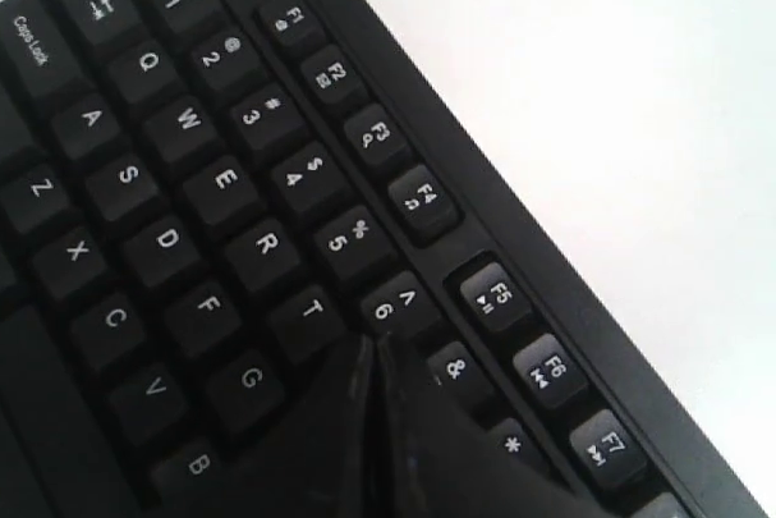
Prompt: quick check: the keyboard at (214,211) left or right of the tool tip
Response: left

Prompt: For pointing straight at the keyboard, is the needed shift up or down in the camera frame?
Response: up

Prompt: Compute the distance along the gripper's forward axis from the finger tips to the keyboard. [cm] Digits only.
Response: 4.1

